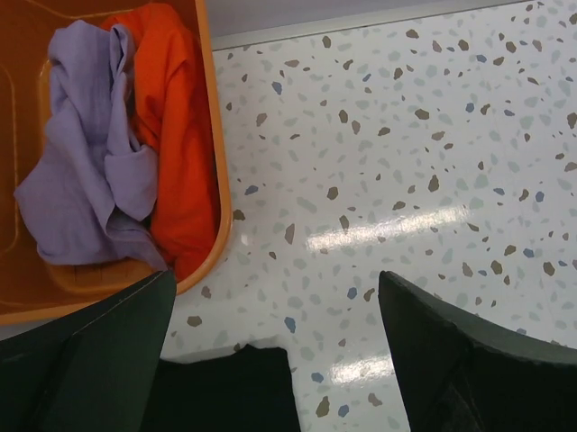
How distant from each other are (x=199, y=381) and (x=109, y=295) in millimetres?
151

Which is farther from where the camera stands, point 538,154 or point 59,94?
point 538,154

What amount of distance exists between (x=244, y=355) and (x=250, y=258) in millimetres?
121

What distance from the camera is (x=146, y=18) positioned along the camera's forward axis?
0.369 meters

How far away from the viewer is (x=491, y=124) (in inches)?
19.60

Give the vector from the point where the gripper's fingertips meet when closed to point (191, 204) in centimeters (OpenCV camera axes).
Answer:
(-9.3, -3.8, 19.6)

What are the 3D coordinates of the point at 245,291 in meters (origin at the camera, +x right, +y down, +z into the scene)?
(-0.063, 0.094, 0.457)

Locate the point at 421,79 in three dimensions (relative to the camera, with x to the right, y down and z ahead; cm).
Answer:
(18.5, -20.3, 50.7)

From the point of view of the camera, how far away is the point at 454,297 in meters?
0.459

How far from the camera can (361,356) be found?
1.462 feet

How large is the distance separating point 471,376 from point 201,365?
417 millimetres

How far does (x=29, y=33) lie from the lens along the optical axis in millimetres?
442

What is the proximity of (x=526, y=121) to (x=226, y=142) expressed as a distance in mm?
430

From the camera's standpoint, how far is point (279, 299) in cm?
45.6

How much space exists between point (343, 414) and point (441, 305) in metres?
0.398

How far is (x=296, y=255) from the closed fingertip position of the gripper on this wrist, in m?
0.318

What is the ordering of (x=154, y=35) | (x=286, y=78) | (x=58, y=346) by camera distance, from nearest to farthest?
(x=58, y=346) → (x=154, y=35) → (x=286, y=78)

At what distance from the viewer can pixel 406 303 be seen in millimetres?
111

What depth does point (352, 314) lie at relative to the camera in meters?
0.454

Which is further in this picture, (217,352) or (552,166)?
(552,166)

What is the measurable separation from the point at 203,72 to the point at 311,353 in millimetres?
350

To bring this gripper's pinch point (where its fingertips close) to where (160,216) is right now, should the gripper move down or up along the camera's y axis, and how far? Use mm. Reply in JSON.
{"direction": "up", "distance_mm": 27}

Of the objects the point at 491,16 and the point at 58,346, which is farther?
the point at 491,16

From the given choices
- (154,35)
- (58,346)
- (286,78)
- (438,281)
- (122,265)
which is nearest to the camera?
(58,346)

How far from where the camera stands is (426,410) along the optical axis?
0.311 feet

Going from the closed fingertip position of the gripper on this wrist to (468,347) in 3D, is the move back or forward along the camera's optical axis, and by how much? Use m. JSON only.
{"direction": "back", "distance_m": 0.074}

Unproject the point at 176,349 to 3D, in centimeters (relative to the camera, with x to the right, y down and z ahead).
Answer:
(-15.0, 16.6, 44.4)
